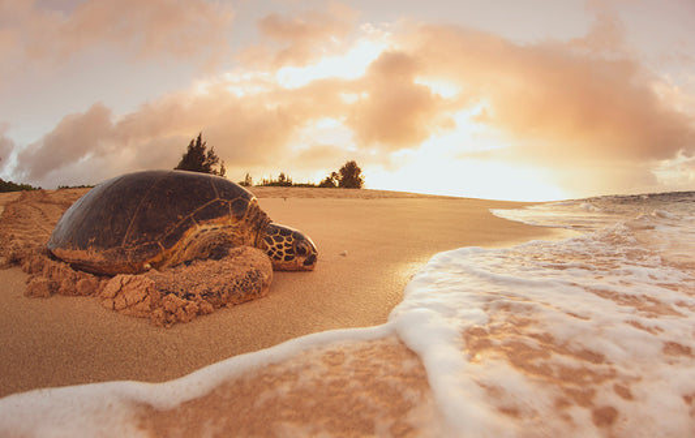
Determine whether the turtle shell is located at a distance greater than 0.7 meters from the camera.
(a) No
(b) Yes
b
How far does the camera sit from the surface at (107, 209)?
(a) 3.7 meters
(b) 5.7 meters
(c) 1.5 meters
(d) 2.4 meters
c
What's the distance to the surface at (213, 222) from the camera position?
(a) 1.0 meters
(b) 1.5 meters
b
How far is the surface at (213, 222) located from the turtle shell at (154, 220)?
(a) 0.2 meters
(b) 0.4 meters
a
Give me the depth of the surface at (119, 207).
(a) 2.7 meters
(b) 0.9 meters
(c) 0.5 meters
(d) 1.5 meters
d
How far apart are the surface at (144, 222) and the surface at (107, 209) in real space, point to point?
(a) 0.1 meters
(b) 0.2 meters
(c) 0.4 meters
b
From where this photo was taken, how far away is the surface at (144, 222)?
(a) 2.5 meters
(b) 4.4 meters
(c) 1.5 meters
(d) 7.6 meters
c
